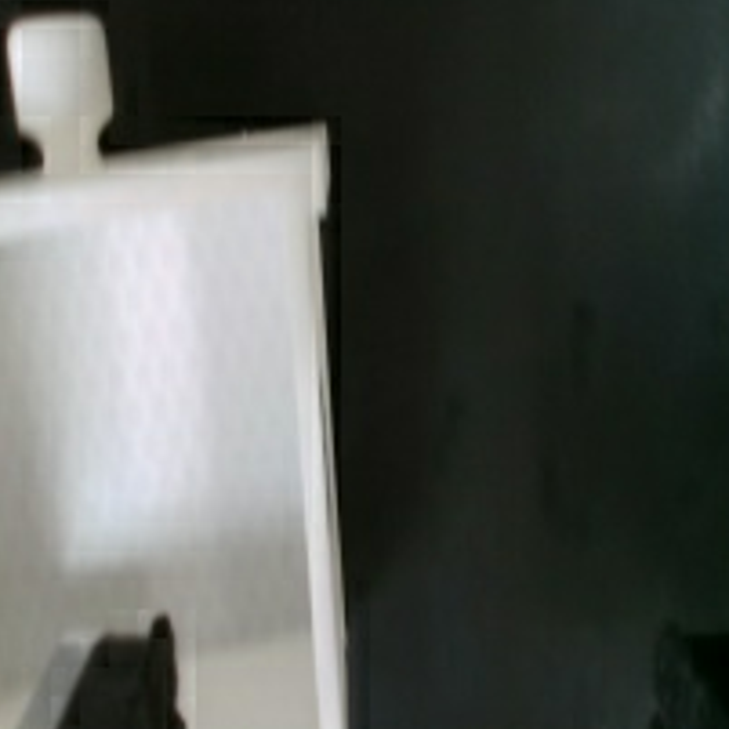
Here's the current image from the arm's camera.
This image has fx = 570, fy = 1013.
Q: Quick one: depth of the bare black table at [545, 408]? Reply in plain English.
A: Measured from the camera, the bare black table at [545, 408] is 6.7 in away.
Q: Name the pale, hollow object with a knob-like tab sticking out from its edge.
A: A white bin or tray
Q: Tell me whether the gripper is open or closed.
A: Open
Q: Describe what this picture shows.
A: A white open container with a tab on its edge sits on the left against a dark surface, with two dark gripper fingertips at the bottom of the view.
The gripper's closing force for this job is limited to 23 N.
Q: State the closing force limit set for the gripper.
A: The closing force limit is 23 N.
